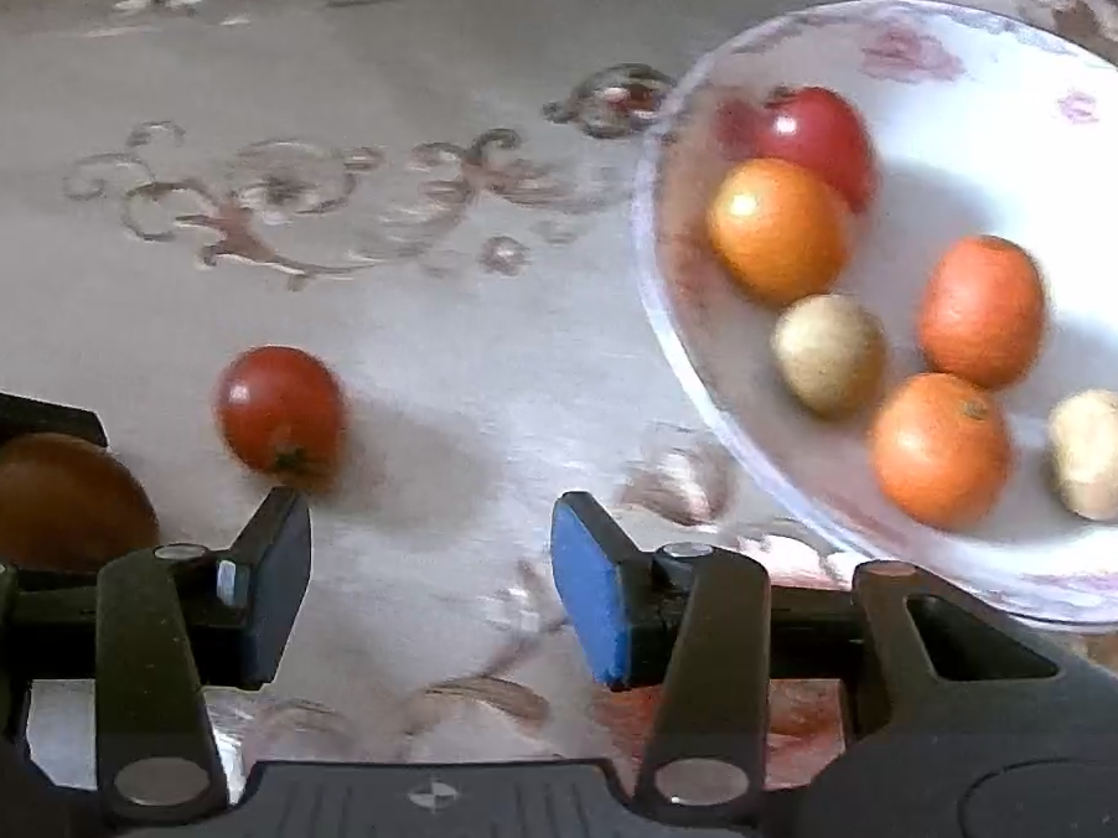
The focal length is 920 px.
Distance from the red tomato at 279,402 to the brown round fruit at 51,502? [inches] 1.9 in.
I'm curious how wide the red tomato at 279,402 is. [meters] 0.027 m.
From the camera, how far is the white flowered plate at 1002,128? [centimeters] 21.6 cm.
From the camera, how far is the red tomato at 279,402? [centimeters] 17.9 cm.
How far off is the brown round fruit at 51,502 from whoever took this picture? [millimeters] 160 mm.
